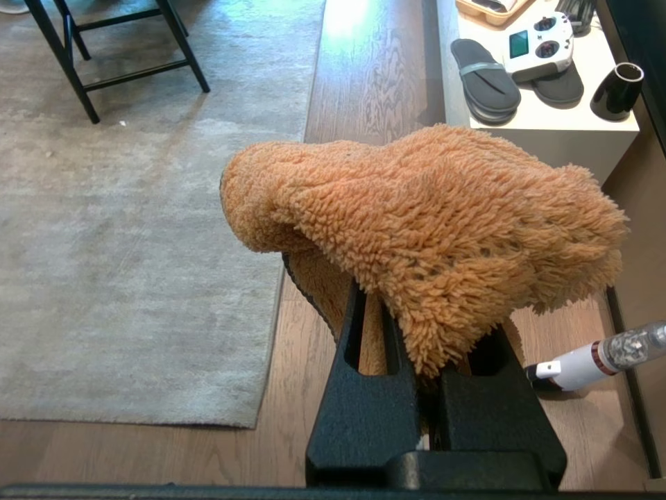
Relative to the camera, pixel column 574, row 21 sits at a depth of 111 centimetres.
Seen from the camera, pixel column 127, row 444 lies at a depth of 109 centimetres.
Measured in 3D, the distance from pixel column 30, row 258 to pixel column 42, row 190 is 26 centimetres.
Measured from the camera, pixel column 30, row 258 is 137 centimetres away.
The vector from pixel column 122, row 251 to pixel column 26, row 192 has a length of 43 centimetres.
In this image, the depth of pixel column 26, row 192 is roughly 150 centimetres.
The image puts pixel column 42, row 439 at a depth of 111 centimetres.
